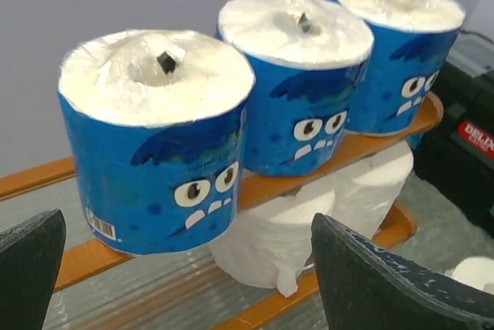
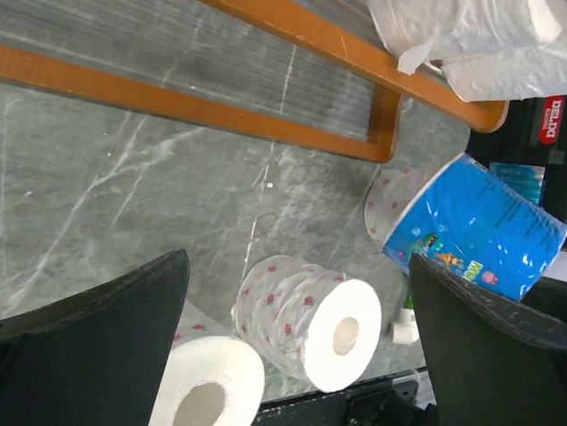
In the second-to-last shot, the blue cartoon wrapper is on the left.
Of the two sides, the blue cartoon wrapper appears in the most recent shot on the right.
